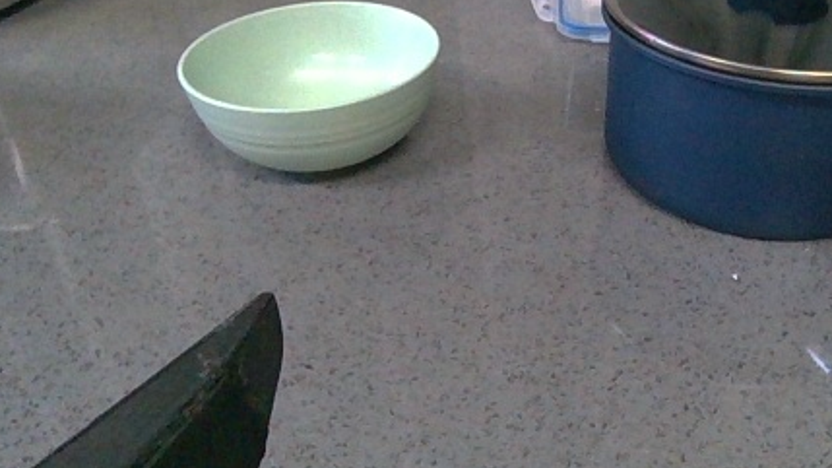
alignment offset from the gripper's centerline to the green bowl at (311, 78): left 13.8 cm, then down 13.3 cm
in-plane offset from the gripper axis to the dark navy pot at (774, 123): right 9.8 cm, then down 8.7 cm
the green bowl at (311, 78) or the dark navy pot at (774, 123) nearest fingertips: the dark navy pot
